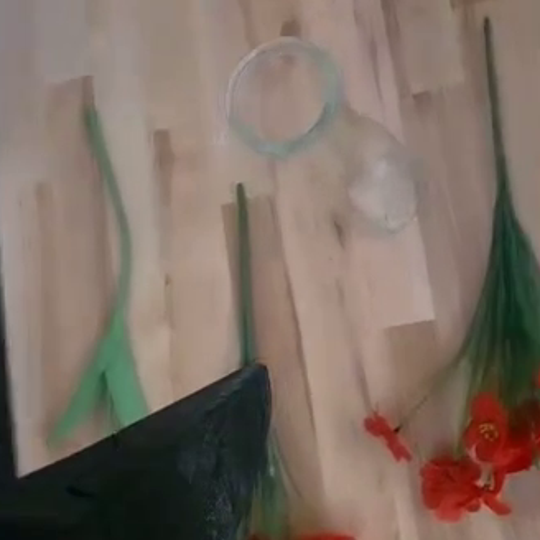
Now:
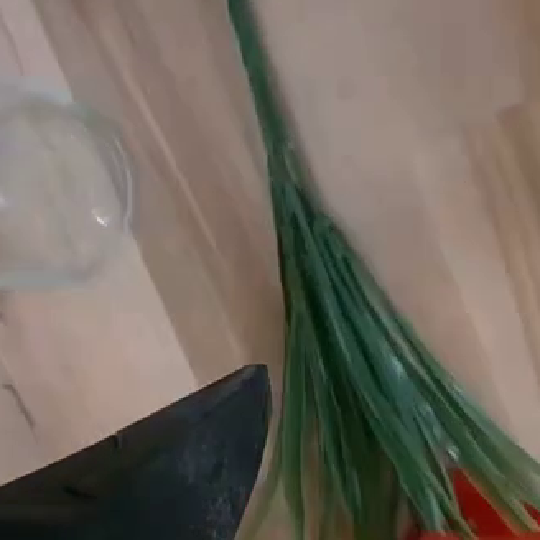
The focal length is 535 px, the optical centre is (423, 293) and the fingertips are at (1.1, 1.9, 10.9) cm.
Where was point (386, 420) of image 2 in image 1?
[532, 322]
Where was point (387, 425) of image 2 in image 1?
[533, 324]
